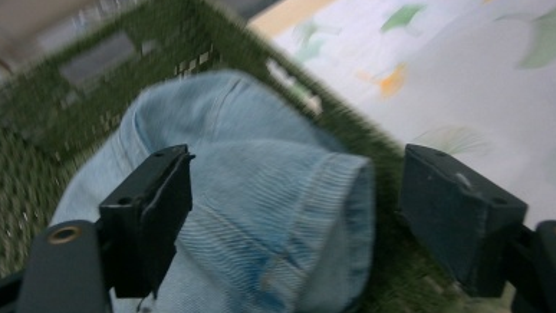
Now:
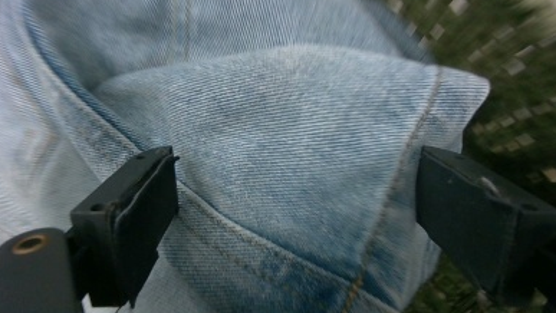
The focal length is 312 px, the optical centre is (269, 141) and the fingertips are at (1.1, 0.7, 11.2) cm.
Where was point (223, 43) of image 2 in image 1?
[229, 140]
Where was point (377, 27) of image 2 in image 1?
[314, 137]
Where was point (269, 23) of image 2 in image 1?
[253, 132]
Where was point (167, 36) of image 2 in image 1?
[201, 136]
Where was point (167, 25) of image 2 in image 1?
[202, 131]
